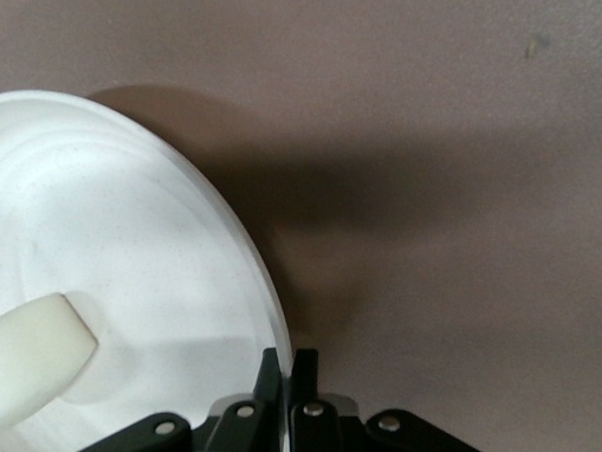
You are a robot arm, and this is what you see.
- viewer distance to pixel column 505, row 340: 142 mm
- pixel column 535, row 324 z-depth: 137 mm
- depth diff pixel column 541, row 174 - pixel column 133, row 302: -80 mm
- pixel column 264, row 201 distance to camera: 160 mm
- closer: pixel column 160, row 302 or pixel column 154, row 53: Pixel column 154, row 53
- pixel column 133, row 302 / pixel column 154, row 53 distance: 106 mm
